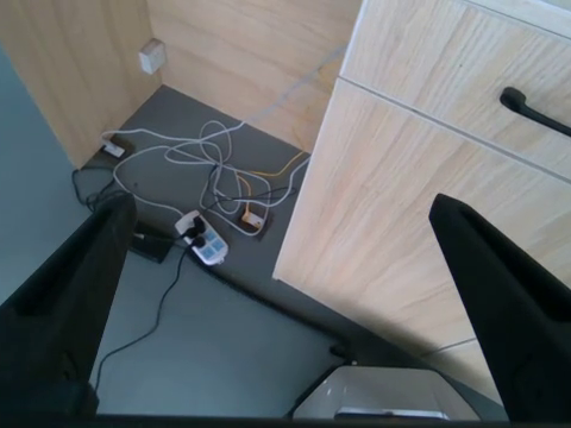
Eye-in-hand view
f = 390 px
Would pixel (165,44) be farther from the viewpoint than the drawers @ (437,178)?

yep

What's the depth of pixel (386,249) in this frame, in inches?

about 27.6 in

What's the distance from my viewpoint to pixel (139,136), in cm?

about 121.7 cm

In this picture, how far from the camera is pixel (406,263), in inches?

about 27.8 in

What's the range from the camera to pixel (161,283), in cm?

about 104.2 cm

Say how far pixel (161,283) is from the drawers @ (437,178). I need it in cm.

about 77.9 cm

